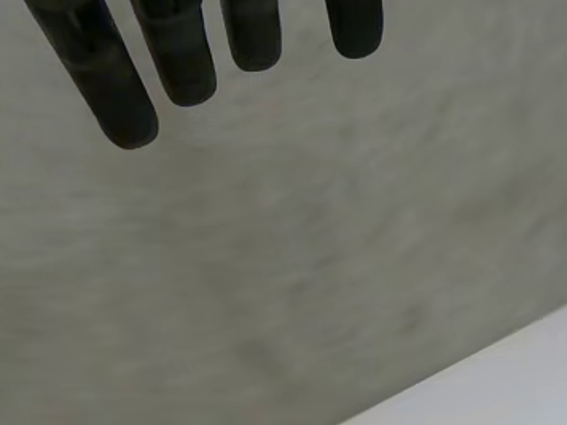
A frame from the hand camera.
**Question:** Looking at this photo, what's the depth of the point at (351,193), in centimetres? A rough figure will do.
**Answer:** About 69cm

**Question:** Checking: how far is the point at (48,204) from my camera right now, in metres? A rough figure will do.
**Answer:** About 0.60m

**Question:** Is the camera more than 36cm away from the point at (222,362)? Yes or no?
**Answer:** Yes

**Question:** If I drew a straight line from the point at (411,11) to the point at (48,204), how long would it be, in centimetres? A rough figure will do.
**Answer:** About 45cm

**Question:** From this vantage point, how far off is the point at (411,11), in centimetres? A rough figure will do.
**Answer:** About 74cm

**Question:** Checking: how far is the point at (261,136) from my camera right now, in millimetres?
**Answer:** About 667mm

